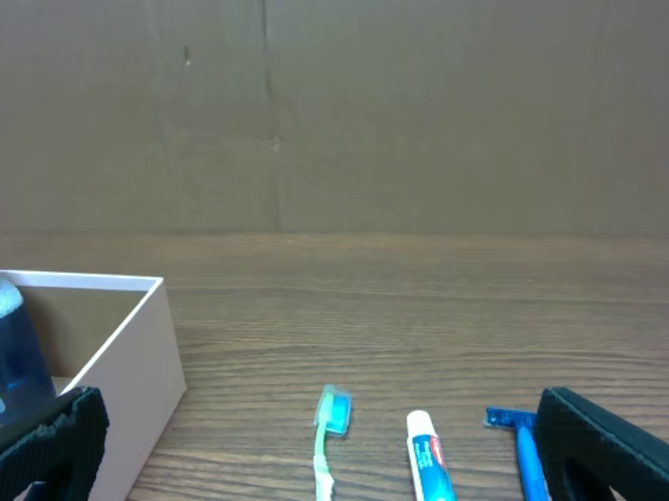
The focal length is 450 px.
I'd like the distance from the camera to the surface at (67, 312). Use mm. No need to be exact. Digits only.
=> 337
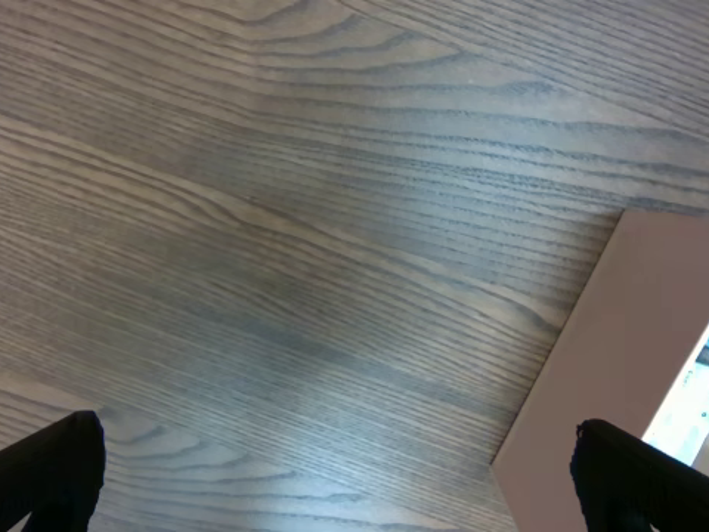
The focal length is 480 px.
I'd like the distance from the camera to the surface at (188, 340). Use mm. No need to be exact. Digits only.
=> 306
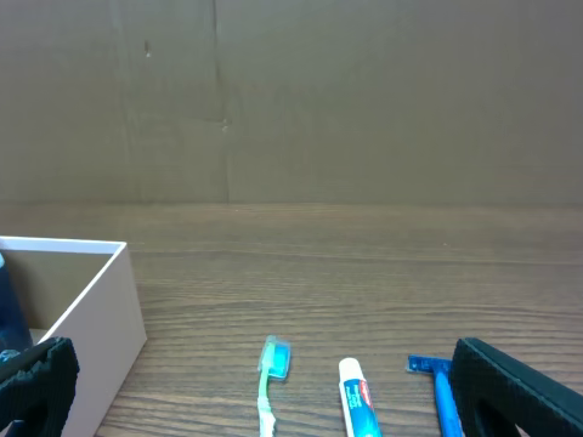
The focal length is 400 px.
I'd like the distance from the camera to the surface at (120, 238). Use mm. No need to be exact. Digits only.
=> 528
